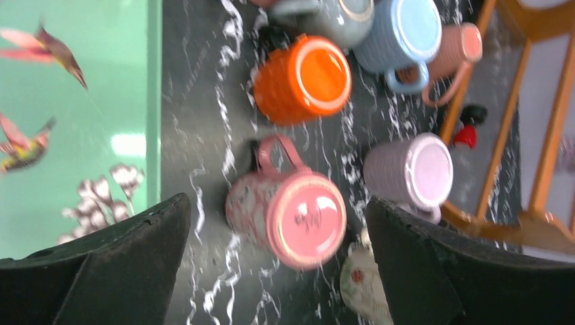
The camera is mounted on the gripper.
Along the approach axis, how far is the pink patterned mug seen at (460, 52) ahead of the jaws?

0.300 m.

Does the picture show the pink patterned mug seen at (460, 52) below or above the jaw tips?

Above.

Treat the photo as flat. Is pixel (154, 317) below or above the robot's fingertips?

Below.

